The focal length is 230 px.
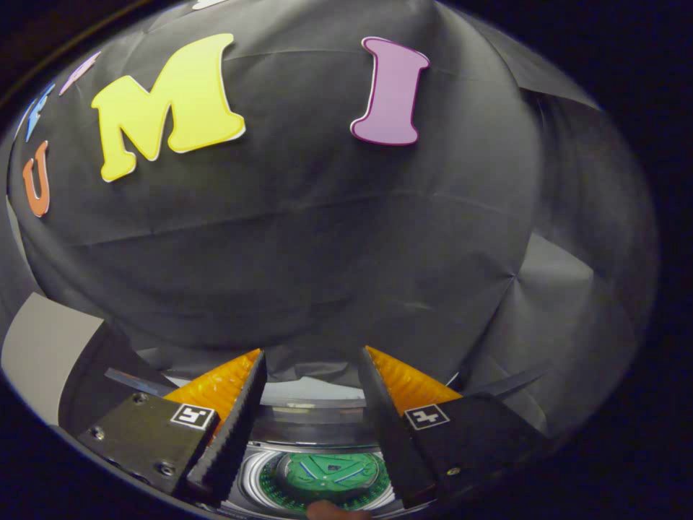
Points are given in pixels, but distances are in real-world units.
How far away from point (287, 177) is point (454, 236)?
39.3cm

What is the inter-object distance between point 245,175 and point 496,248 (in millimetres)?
553

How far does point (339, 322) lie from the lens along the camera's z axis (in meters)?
0.702

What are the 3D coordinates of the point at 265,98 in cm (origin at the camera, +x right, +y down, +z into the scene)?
(-12.3, -31.4, 27.8)

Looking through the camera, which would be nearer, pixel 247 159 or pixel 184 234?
pixel 247 159

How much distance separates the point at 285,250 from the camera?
1.676 ft

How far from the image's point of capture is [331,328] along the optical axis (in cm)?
71.3

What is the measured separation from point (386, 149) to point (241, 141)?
0.900 ft

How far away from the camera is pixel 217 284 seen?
1.713 ft

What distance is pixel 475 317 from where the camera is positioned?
55.1 cm

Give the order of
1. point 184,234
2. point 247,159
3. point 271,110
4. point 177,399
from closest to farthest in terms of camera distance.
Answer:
point 177,399 < point 271,110 < point 247,159 < point 184,234

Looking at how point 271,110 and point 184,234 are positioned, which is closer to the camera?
point 271,110

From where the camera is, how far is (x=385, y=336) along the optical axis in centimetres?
75.4

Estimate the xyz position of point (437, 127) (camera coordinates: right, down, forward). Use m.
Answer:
(0.194, -0.304, 0.368)

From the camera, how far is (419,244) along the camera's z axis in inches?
21.73

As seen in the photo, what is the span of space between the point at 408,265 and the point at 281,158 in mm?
421

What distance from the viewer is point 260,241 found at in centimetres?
47.9

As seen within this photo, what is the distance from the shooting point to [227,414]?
0.216 feet

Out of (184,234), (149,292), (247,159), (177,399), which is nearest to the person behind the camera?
(177,399)

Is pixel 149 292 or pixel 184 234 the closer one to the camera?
pixel 184 234

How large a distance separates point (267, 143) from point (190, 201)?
0.203m

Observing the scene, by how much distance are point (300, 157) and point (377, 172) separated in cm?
15.7

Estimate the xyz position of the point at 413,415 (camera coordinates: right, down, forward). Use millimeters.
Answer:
(28, 68, 67)
